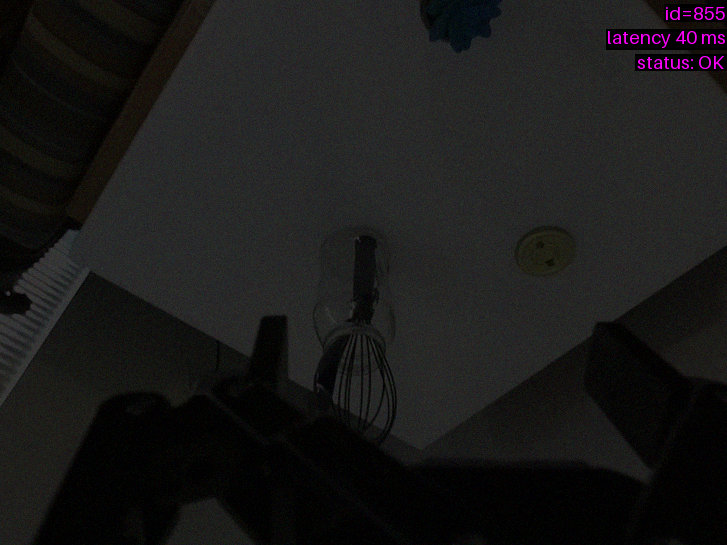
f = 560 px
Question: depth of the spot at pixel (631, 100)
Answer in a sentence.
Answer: The spot at pixel (631, 100) sits about 22.6in away.

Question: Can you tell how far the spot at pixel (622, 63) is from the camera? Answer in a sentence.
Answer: It's 21.7in away.

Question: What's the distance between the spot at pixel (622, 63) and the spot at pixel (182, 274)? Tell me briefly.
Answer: Straight line: 21.6in.

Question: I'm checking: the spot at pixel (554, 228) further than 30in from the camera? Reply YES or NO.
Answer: NO

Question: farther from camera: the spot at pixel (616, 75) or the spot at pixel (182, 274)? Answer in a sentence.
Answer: The spot at pixel (182, 274) is the farther one.

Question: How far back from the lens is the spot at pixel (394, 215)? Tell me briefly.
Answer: Roughly 25.7in from the viewpoint.

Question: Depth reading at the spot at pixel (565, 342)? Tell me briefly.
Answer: Estimated at 30.4in.

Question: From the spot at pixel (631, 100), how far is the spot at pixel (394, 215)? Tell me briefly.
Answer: Looks like 10.5in.

